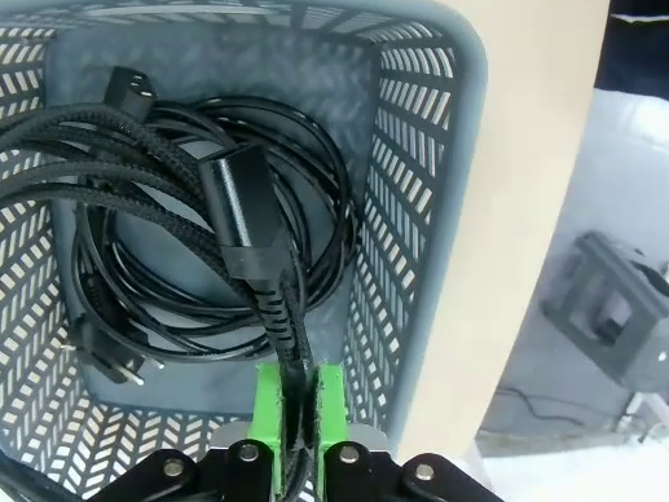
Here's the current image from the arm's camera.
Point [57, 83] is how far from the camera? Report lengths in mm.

~234 mm

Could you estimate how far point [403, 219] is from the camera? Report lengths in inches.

~8.1 in

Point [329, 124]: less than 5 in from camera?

nope

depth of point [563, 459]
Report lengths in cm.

~161.7 cm

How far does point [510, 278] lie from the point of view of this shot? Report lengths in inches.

~12.8 in

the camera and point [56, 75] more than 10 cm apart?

yep

